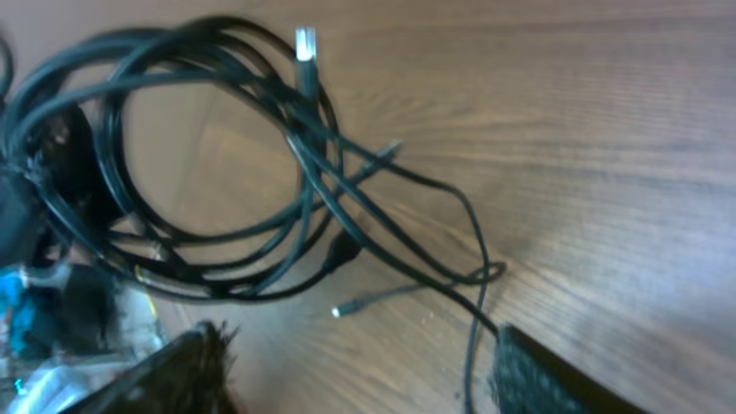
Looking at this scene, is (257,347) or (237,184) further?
(237,184)

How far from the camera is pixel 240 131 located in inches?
28.34

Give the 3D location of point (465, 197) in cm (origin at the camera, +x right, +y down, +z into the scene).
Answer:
(9.7, -0.7, 36.1)

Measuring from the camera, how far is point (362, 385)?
394mm

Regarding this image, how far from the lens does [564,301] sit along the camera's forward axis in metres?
0.284

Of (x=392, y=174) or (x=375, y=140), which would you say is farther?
(x=375, y=140)

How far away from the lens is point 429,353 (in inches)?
13.81

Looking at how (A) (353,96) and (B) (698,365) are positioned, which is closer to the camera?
(B) (698,365)

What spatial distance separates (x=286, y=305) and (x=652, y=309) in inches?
15.87

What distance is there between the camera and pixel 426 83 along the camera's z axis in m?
0.428

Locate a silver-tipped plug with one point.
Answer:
[305,45]

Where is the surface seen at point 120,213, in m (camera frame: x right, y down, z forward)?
(-0.134, 0.005, 0.203)

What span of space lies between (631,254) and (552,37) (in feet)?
0.668

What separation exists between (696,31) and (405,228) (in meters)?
0.281

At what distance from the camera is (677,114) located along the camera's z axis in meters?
0.262

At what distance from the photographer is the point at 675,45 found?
27.2 cm

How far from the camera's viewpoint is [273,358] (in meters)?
0.504

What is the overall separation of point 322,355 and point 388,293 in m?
0.122
